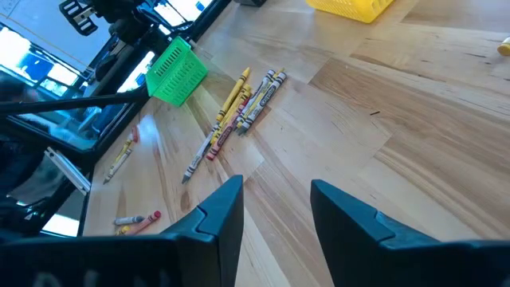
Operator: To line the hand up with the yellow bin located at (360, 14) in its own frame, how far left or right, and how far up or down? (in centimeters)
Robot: You'd move 9.0 centimeters right and 8.6 centimeters up.
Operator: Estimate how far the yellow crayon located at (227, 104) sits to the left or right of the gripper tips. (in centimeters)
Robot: Just about 5.5 centimeters left.
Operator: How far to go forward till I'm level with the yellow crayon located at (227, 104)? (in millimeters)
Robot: Estimated 261 millimeters.
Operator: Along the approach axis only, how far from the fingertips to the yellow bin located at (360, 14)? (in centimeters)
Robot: 19.0 centimeters more.
